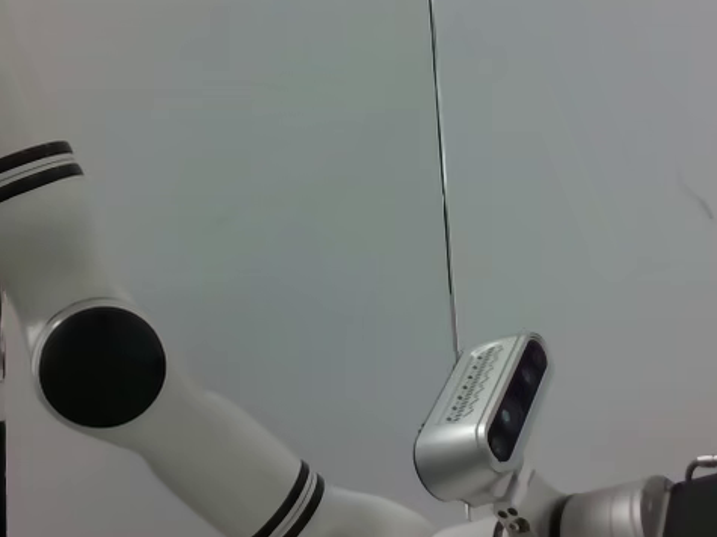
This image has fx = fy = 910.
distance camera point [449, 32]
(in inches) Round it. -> about 34 inches
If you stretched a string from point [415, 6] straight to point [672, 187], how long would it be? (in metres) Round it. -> about 0.29 metres
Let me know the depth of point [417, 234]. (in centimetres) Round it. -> about 84 centimetres
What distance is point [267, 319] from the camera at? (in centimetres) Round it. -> about 83 centimetres
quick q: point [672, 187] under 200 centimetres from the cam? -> yes
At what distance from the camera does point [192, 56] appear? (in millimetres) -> about 848 millimetres
